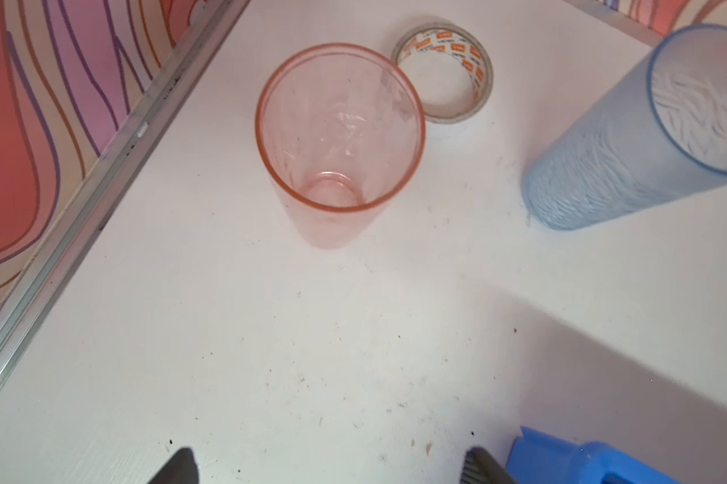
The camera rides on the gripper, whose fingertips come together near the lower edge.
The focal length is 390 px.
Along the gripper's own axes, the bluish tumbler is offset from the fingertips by 0.173 metres right, 0.040 metres up and 0.150 metres forward.
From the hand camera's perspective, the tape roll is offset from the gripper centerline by 0.064 metres up.
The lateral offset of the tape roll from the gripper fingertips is 0.108 metres right.
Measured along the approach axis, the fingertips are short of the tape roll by 0.322 metres.
